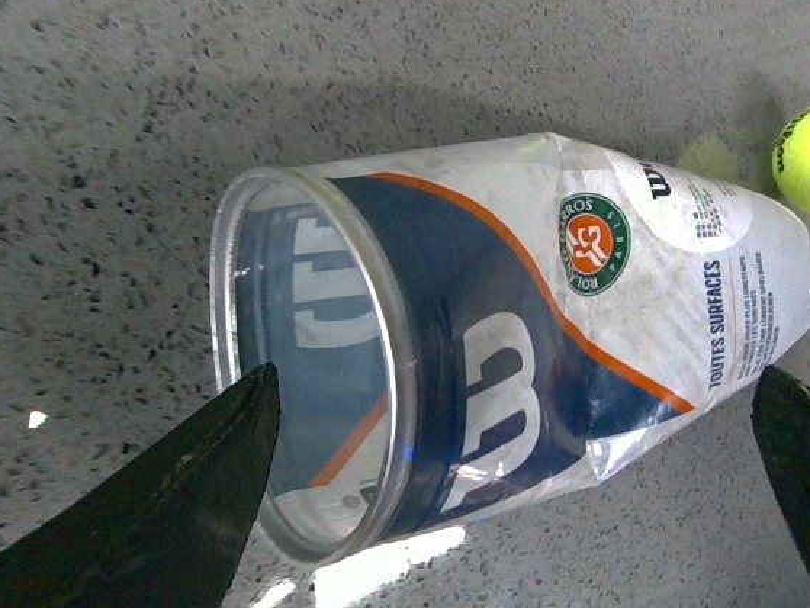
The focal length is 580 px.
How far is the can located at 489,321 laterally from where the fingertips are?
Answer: Left 0.1 inches.
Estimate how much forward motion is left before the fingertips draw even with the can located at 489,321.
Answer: Approximately 0.6 inches.
